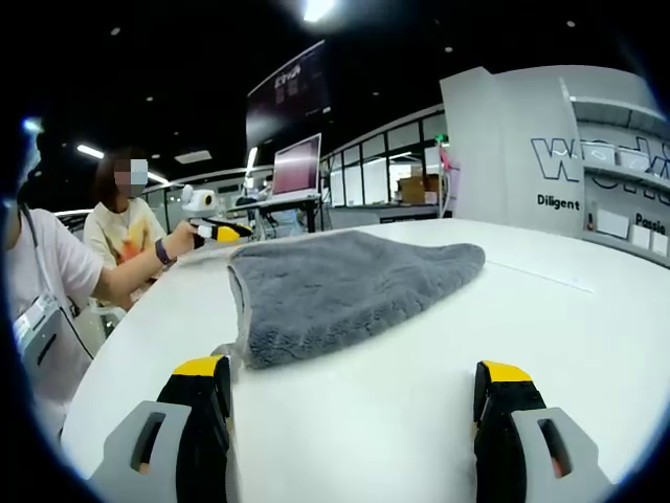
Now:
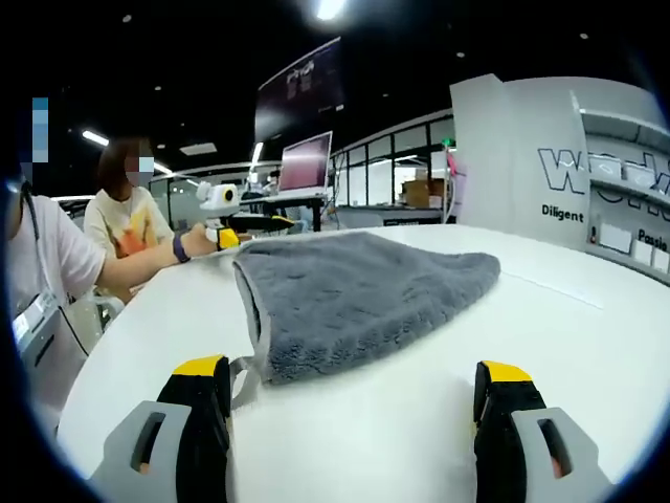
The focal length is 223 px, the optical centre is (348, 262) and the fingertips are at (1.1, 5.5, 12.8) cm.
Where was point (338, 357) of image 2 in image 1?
[309, 342]
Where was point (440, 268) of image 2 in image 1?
[421, 261]
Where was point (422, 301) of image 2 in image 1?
[396, 291]
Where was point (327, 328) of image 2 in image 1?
[303, 318]
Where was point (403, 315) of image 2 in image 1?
[376, 305]
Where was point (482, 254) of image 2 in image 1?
[466, 245]
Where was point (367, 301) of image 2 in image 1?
[345, 293]
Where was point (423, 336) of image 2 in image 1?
[396, 324]
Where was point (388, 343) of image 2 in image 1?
[359, 329]
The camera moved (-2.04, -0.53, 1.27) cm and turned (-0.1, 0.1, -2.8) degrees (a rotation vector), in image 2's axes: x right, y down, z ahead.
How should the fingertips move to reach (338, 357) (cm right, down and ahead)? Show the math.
Match in image 1: (309, 342)
Lens distortion: too large to triangulate
Estimated depth ≈ 12.9 cm
Right of the camera ≈ -0.6 cm
Down from the camera ≈ 5.9 cm
From the fingertips = (right, down, depth) - fingertips = (-0.6, 5.9, 12.9) - (1.1, 5.5, 12.8) = (-1.7, 0.4, 0.1) cm
Would the fingertips close on that exact spot? yes
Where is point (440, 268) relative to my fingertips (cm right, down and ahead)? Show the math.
Match in image 1: (421, 261)
Lens distortion: too large to triangulate
Estimated depth ≈ 25.8 cm
Right of the camera ≈ 11.4 cm
Down from the camera ≈ 0.8 cm
From the fingertips = (right, down, depth) - fingertips = (11.4, 0.8, 25.8) - (1.1, 5.5, 12.8) = (10.3, -4.7, 13.0) cm
Would the fingertips close on that exact spot? no
